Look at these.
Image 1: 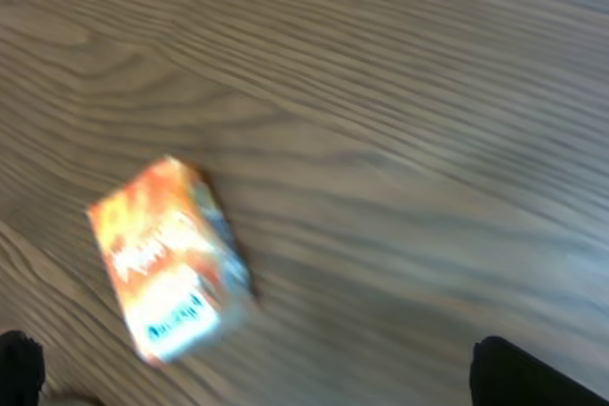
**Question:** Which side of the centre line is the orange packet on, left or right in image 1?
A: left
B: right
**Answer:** A: left

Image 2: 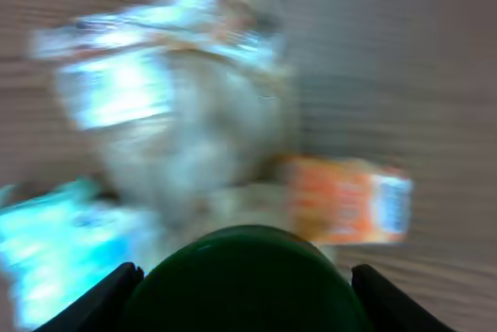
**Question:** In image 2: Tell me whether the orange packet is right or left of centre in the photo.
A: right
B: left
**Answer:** A: right

